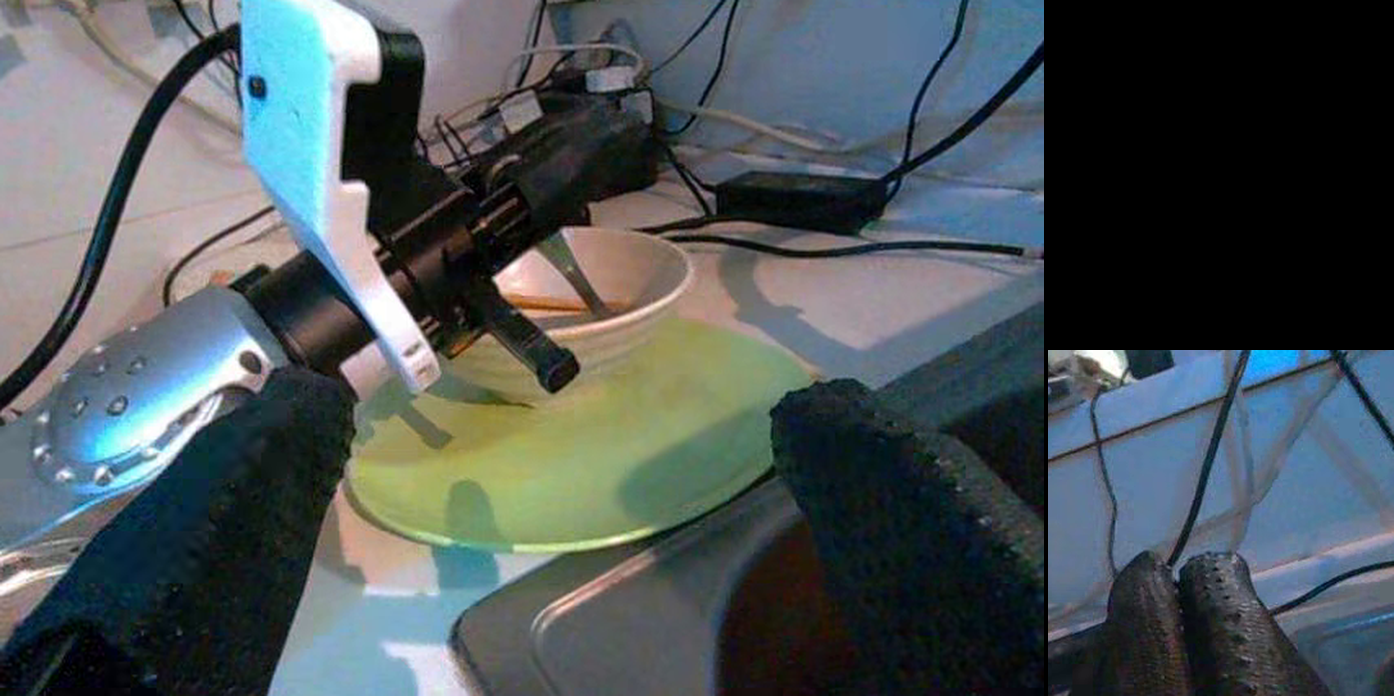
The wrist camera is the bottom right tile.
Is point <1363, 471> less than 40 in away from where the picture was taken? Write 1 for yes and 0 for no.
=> 1
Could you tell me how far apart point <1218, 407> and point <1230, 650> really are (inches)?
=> 15.2 in
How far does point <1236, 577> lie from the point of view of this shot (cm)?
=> 8.6 cm
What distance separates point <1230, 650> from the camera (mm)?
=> 67 mm
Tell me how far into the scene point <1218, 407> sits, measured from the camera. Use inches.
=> 17.1 in
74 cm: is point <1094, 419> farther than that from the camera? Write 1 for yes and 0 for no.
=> 0
